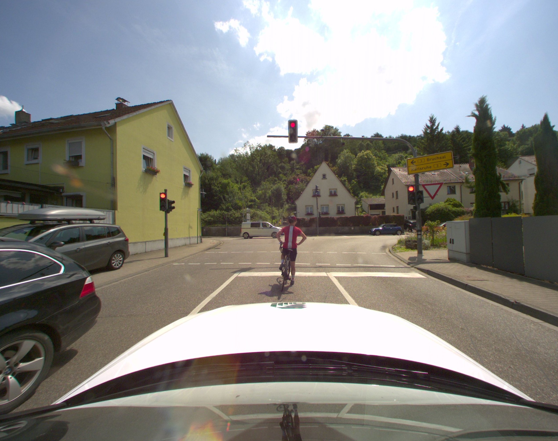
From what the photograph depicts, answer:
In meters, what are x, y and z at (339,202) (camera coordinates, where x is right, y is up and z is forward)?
(9.95, 3.01, 35.01)

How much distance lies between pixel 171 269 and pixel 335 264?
19.6 feet

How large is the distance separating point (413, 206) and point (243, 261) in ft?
112

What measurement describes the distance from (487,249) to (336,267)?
4350 mm

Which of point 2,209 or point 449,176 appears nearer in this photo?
point 2,209

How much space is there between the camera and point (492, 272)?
5441 mm

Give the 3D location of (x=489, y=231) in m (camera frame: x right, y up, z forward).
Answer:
(6.06, -0.31, 5.97)

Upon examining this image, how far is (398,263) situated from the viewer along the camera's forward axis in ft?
25.1

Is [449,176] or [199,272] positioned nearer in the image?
[199,272]

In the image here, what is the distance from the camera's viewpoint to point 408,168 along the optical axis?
9.81m

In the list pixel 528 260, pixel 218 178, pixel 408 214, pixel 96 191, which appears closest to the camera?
pixel 528 260

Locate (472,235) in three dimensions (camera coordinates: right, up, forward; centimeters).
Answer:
(614, -46, 662)

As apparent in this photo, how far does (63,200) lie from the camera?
1104 centimetres

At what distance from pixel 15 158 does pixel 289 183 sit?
60402 millimetres

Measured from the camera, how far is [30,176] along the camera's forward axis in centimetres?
1160

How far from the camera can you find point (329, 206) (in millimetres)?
35221

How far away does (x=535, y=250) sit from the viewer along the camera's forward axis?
4.75 metres

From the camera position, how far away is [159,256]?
10.9 m

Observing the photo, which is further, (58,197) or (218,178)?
(218,178)

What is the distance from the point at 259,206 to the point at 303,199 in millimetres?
21006

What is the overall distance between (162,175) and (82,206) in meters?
4.30

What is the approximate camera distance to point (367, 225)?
2914 centimetres

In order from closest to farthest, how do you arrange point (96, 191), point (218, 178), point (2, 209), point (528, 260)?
point (528, 260) → point (2, 209) → point (96, 191) → point (218, 178)
